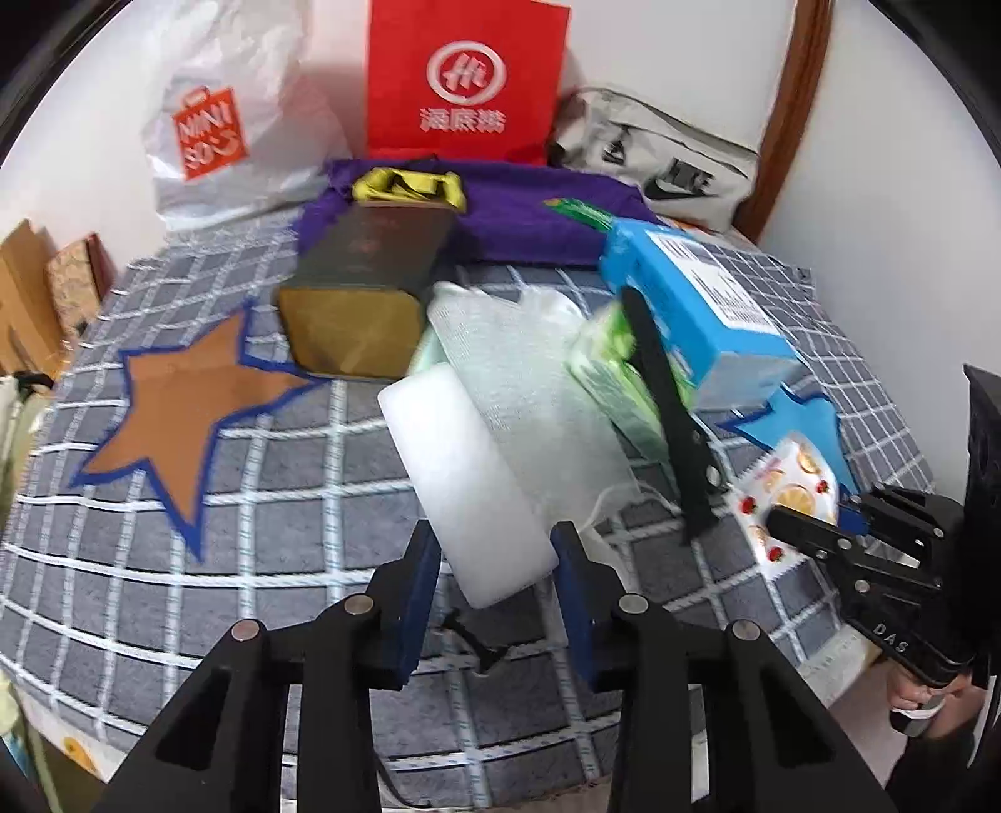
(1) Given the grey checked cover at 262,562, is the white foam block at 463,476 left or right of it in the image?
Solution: right
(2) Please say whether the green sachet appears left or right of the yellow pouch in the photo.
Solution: right
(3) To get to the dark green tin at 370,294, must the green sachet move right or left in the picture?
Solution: left
